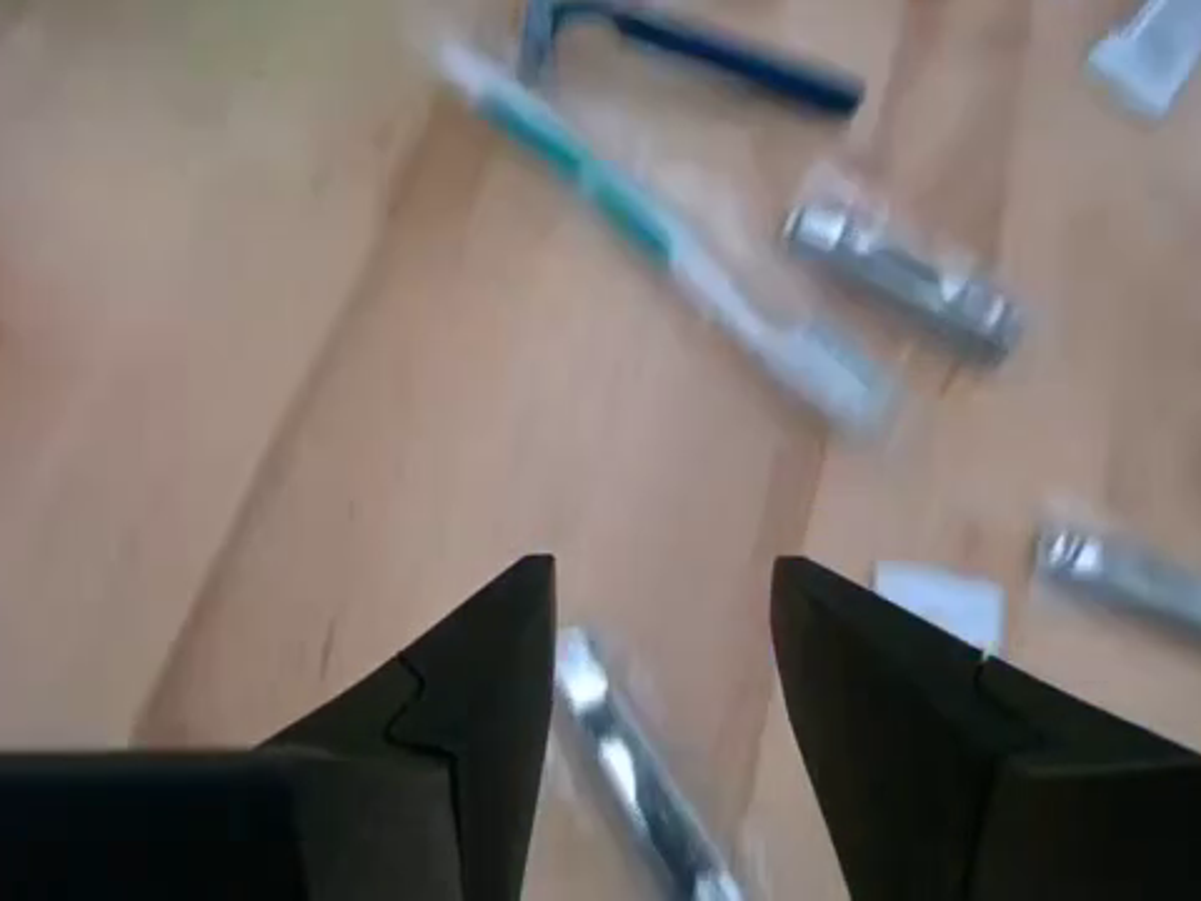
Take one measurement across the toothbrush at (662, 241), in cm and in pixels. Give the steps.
Real size ≈ 16.9 cm
Endpoints: (440, 68), (888, 418)
Size in pixels = √((888 − 440)² + (418 − 68)²) = 569 px
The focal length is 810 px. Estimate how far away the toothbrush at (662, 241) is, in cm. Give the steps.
Distance from the camera = focal length × real size / size in pixels = 810 × 16.9 / 569 = 24.1 cm
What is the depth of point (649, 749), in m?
0.195
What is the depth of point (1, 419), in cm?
18.7
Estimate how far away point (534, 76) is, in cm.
25.0
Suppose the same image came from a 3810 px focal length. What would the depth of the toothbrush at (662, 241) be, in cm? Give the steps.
Distance from the camera = focal length × real size / size in pixels = 3810 × 16.9 / 569 = 113.2 cm
